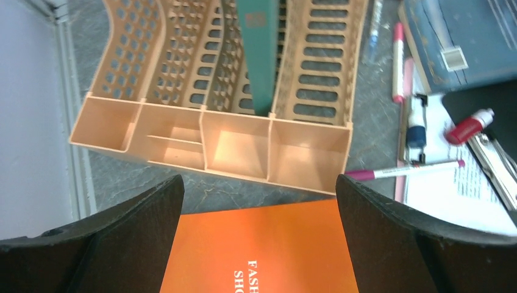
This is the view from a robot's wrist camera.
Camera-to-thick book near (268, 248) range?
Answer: 28.7 cm.
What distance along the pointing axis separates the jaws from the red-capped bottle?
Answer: 13.6 cm.
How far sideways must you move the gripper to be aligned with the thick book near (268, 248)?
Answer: Right 0.8 cm.
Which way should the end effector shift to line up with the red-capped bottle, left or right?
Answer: Right.
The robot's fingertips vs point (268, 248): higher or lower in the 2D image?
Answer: Higher.
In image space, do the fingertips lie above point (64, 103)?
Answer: No.
